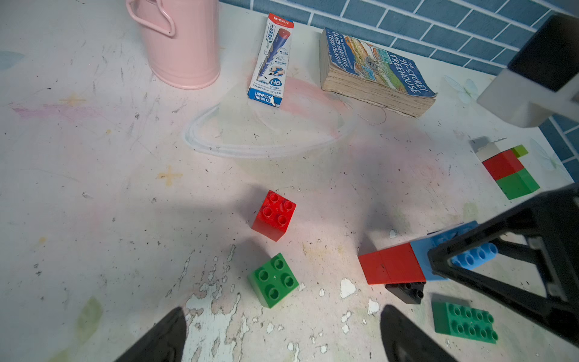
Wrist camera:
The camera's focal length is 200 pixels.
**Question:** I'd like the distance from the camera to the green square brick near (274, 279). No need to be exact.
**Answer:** It's about 18 cm away.

